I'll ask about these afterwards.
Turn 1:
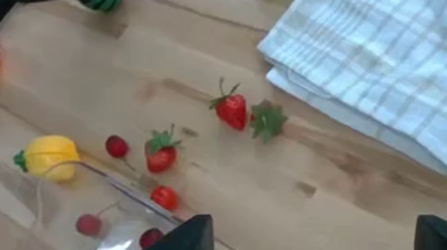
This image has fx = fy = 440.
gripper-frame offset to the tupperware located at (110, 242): 0.18 meters left, then 0.18 meters down, then 0.29 meters forward
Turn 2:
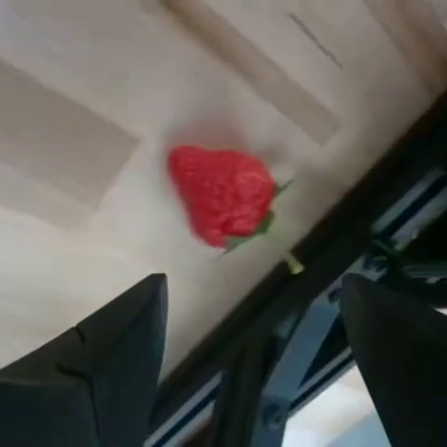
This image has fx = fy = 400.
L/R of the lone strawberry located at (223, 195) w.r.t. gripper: left
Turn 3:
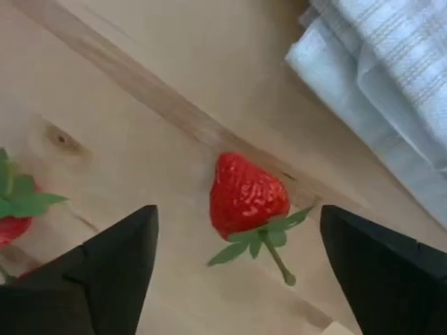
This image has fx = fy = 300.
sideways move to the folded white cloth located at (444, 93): 0.06 meters right
